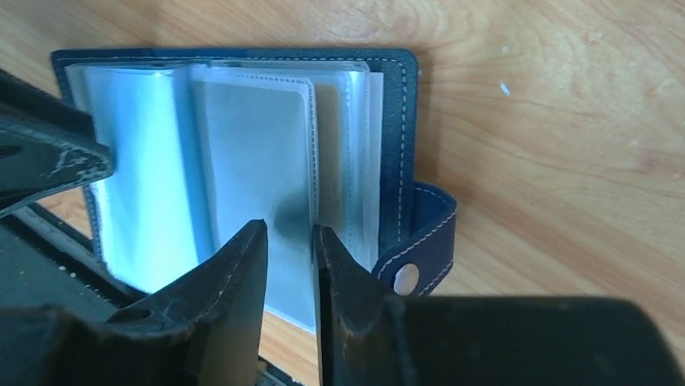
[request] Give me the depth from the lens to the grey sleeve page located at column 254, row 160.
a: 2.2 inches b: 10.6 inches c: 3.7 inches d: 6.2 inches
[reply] d
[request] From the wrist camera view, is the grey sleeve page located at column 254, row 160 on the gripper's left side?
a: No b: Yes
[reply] b
